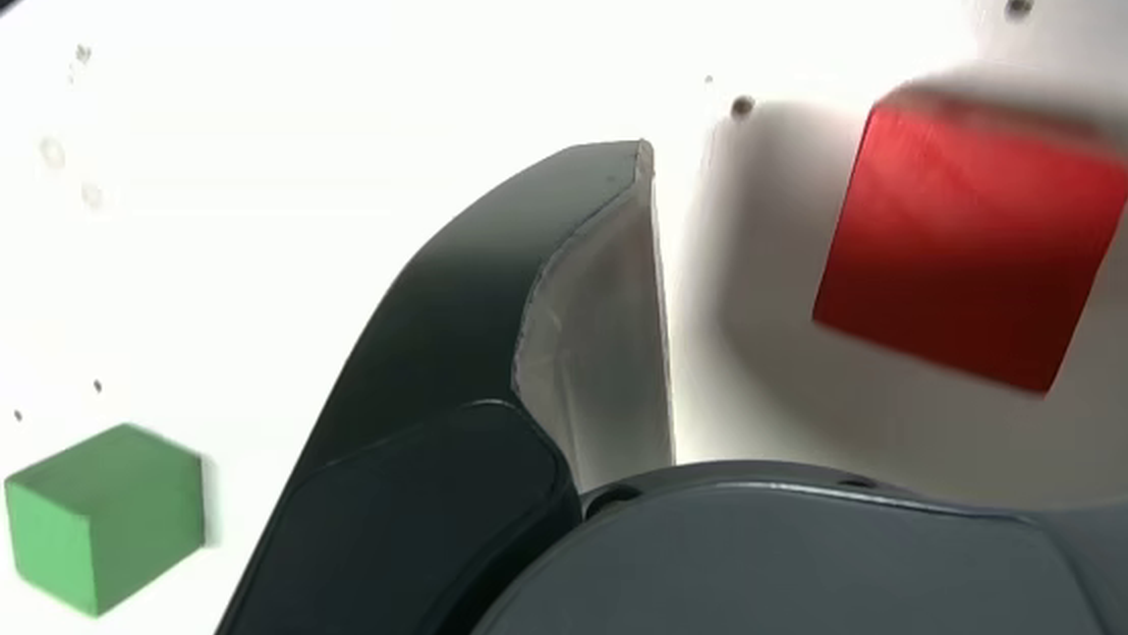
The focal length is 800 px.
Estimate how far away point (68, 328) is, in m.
0.290
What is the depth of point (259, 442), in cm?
26.4
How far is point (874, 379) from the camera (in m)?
0.177
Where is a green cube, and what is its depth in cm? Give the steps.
Pixel: (106, 511)
Opposite edges: (76, 446), (142, 584)
Apparent size = √((142 - 76)² + (584 - 446)²) = 153 px
Physical size ≈ 5.2 cm
Depth = focal length · physical size / apparent size = 800 · 5.2 / 153 = 27.2 cm
